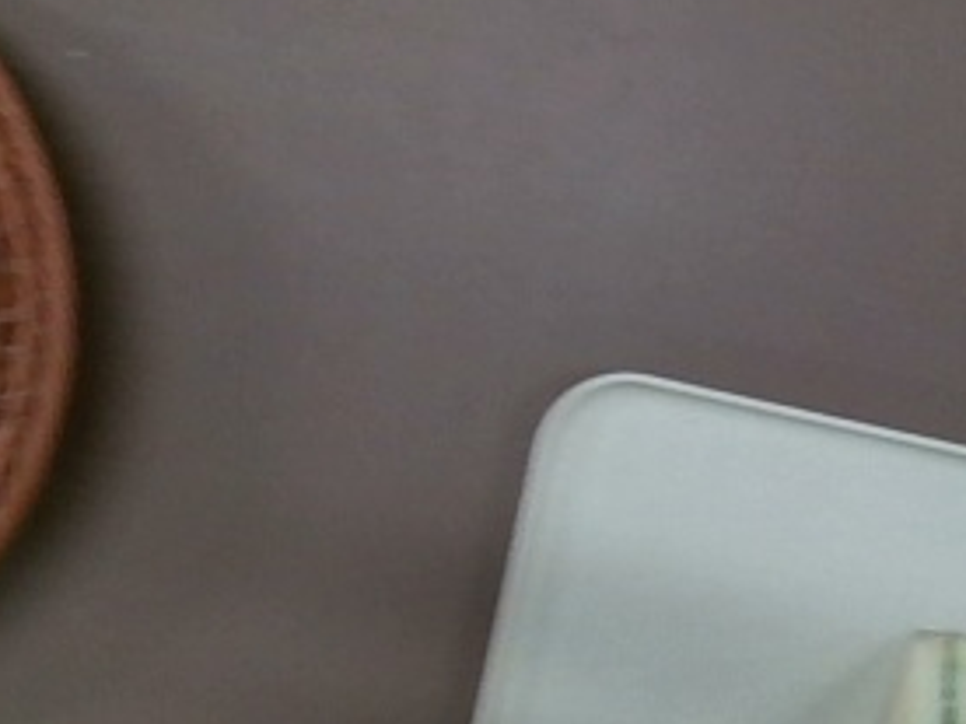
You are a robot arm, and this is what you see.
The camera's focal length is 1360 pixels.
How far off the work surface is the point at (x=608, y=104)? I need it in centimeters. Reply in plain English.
It's 0.0 cm up.
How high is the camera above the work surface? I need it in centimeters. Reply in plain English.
The camera is at 51.4 cm.
